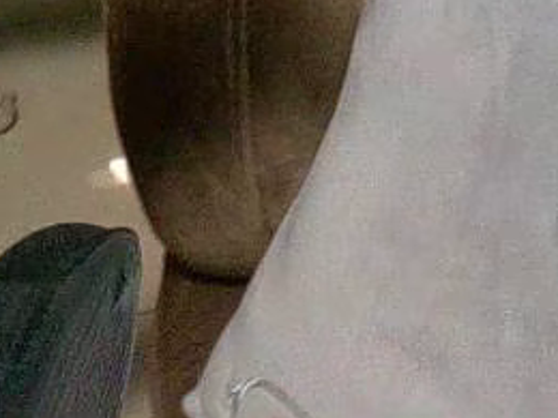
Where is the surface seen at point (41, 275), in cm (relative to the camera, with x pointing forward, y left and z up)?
(8.3, 2.2, -0.6)

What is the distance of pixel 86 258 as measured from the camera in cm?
8.9

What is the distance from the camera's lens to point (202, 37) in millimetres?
495

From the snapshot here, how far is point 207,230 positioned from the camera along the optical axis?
549mm

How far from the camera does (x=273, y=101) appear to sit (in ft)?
1.642

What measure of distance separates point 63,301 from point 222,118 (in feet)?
1.428

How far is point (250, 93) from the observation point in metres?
0.499

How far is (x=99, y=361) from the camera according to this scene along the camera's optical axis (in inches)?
3.43

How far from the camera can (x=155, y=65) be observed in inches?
20.31

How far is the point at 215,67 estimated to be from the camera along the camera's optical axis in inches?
19.64

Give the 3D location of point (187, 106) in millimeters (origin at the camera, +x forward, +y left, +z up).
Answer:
(516, 53, 61)

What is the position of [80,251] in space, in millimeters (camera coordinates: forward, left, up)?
(89, 20, -4)

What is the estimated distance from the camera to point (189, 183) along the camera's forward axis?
53.8cm
